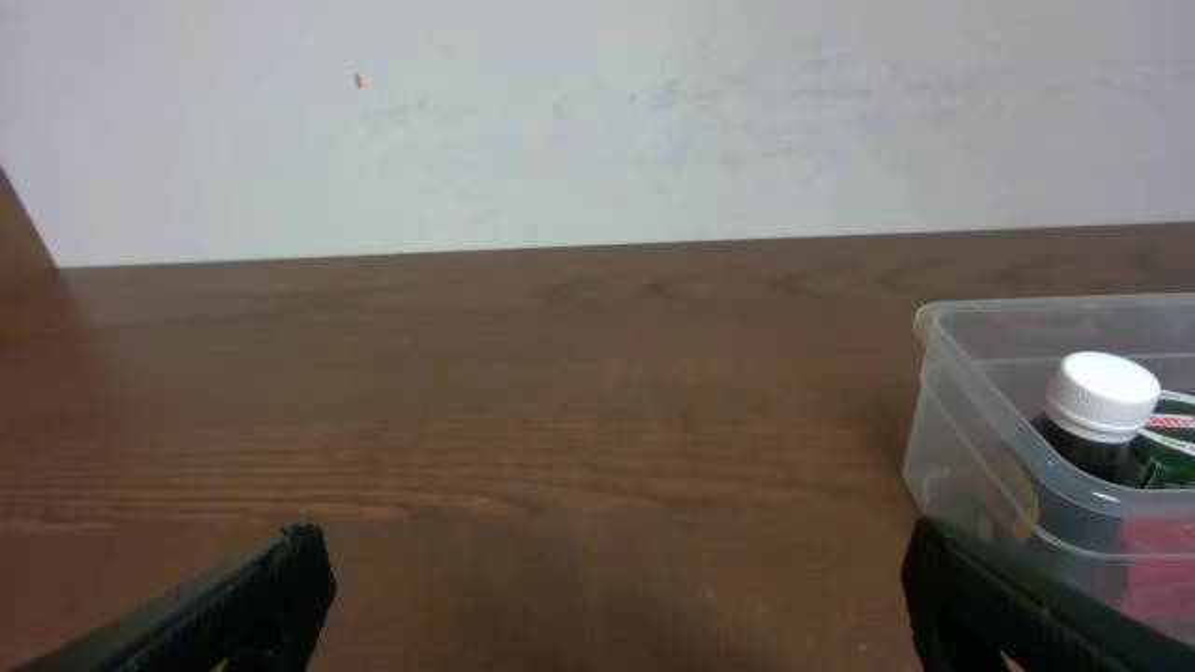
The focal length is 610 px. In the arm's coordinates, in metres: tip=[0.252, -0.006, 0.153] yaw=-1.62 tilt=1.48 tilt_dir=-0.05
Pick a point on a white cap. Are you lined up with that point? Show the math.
White cap: at (1102, 394)
Where the gripper would land if lowered vertically: below the image
Gap right in the image ≈ 0.173 m
Gap up in the image ≈ 0.104 m
Image right, in the arm's axes = (cos(yaw), sin(yaw)) = (cos(-1.62), sin(-1.62)) = (-0.049, -0.999)
Image up, in the arm's axes = (-sin(yaw), cos(yaw)) = (0.999, -0.049)
Move = gap right * image right + gap up * image up = 0.173 * (-0.049, -0.999) + 0.104 * (0.999, -0.049) = (0.095, -0.178) m
New position = tip + move = (0.252, -0.006) + (0.095, -0.178) = (0.347, -0.184) m
Distance to move = sqrt(0.095^2 + (-0.178)^2) = 0.202 m
Lined up (within 0.02 m)? 0.202 >= 0.02, so no
